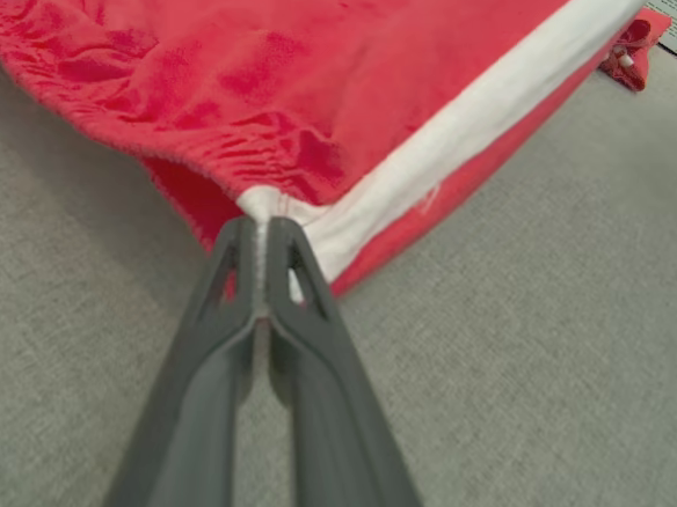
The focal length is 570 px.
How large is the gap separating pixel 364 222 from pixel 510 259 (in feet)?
0.38

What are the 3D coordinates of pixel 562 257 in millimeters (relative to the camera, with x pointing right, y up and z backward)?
(88, -1, -244)

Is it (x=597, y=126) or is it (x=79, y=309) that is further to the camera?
(x=597, y=126)

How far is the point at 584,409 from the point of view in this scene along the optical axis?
19.9cm

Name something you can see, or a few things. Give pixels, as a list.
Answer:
- shorts [145, 28]

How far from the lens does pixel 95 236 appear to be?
154 millimetres

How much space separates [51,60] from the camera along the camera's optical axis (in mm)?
157

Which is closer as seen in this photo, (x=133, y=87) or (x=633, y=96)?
(x=133, y=87)

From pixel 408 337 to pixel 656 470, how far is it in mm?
91

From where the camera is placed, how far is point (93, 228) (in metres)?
0.15

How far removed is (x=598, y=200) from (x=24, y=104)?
0.833 feet

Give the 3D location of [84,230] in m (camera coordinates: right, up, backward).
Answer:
(-0.073, 0.006, -0.154)

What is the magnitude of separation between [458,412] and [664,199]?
0.693 feet

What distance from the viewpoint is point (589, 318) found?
0.23 meters

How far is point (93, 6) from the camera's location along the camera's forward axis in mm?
180

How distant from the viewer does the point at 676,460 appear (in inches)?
8.18

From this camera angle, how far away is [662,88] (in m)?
0.43

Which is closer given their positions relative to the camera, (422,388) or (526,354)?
(422,388)
